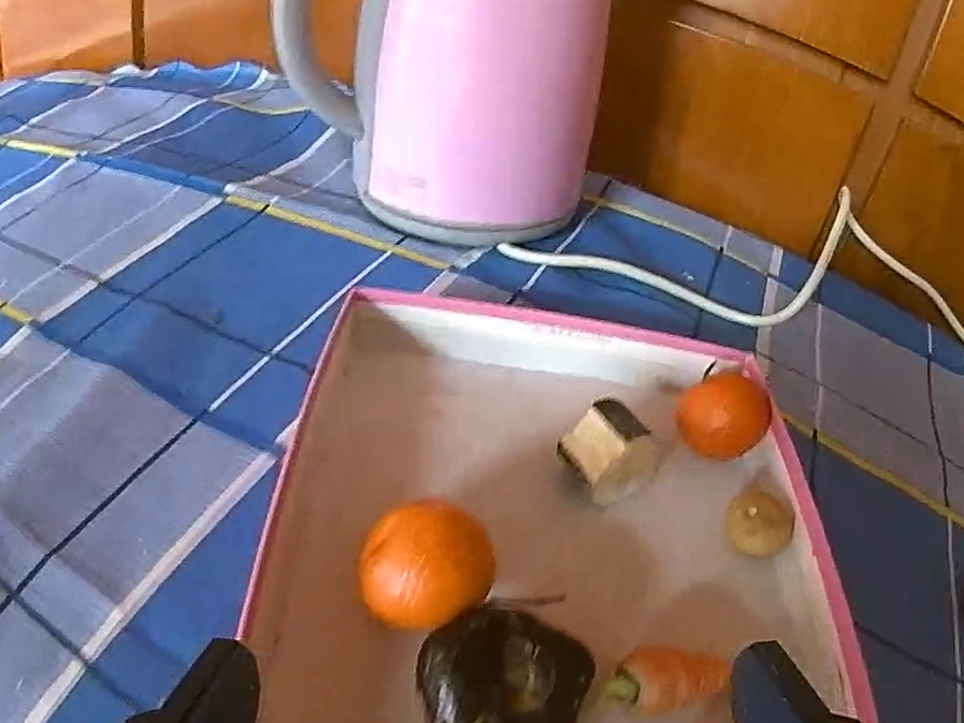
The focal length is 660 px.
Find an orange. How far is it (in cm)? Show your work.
Location: (429, 563)
Edge pixels: (361, 595), (485, 533)
Apparent size = sqrt((485 - 361)^2 + (595 - 533)^2) = 139 px
Physical size ≈ 3.9 cm
Depth = focal length * physical size / apparent size = 660 * 3.9 / 139 = 18.5 cm
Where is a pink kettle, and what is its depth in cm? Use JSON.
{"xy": [464, 116], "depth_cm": 31.4}
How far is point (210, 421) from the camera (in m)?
0.249
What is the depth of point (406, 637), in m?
0.199
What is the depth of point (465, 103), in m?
0.309
